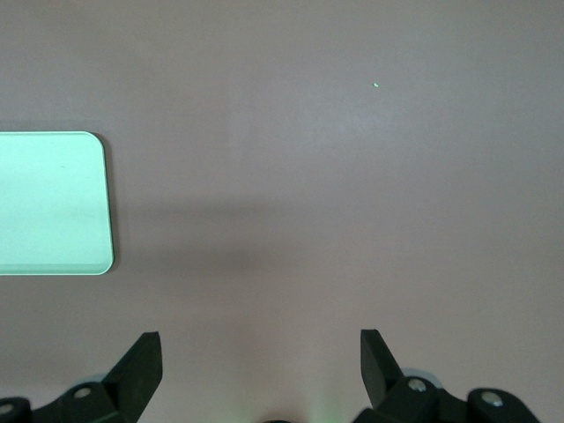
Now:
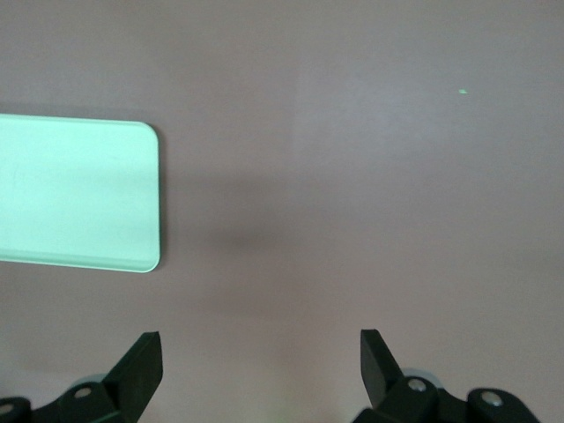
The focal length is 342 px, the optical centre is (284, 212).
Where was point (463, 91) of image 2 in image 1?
[376, 84]
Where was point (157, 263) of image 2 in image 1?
[111, 264]
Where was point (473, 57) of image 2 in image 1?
[382, 54]
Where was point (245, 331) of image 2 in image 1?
[201, 324]
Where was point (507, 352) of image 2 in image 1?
[444, 320]
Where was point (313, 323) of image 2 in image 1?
[264, 310]
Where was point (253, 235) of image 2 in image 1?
[200, 231]
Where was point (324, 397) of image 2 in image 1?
[283, 381]
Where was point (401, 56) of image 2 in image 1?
[319, 57]
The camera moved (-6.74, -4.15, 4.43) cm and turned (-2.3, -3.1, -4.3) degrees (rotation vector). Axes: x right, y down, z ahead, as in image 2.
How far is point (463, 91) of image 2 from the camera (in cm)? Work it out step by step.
In image 1: (376, 84)
Lens distortion: small
Corrected for the turn = (376, 84) rotated by (2.3, 3.1, 4.3) degrees = (408, 74)
Shift in x = 408 - 463 = -55 px
Pixels from centre = 408 - 284 = 124 px
Depth = (focal length · move right - pixels from centre · move ahead) / shift = (342 · (-6.74) - 124 · 4.43) / (-55) = (-2305.08 - 549.32) / (-55) = -2854.4 / (-55) = 51.9 cm
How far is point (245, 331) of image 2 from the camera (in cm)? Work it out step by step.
In image 1: (201, 324)
Lens distortion: small
Corrected for the turn = (201, 324) rotated by (2.3, 3.1, 4.3) degrees = (214, 302)
Shift in x = 214 - 245 = -31 px
Pixels from centre = 214 - 284 = -70 px
Depth = (focal length · move right - pixels from centre · move ahead) / shift = (342 · (-6.74) - (-70) · 4.43) / (-31) = (-2305.08 - (-310.1)) / (-31) = -1994.98 / (-31) = 64.4 cm
